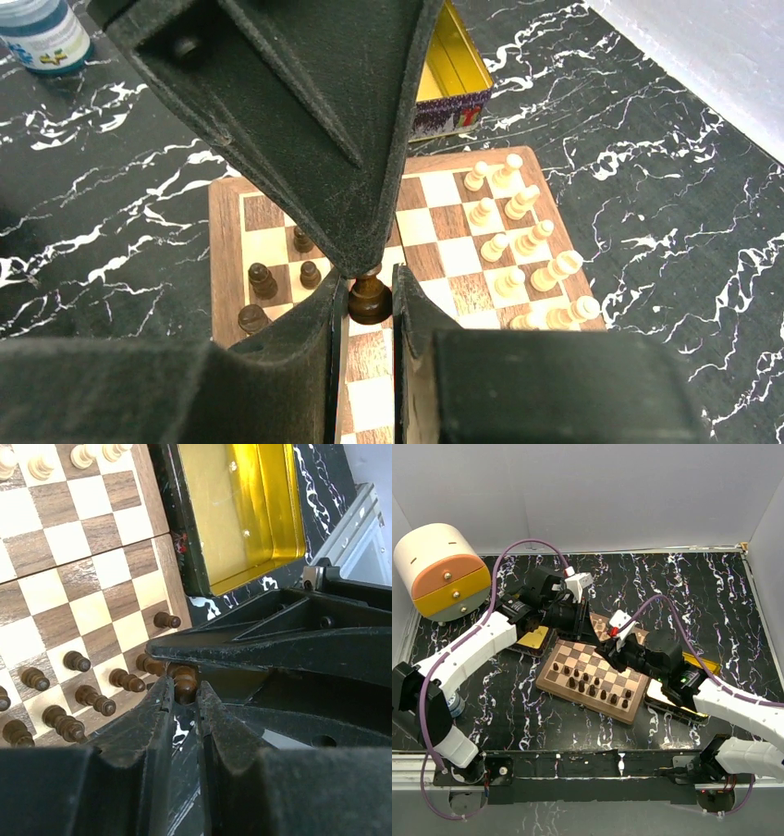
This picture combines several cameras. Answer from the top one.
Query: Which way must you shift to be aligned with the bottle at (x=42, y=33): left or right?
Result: left
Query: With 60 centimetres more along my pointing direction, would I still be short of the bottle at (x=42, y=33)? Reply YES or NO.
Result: NO
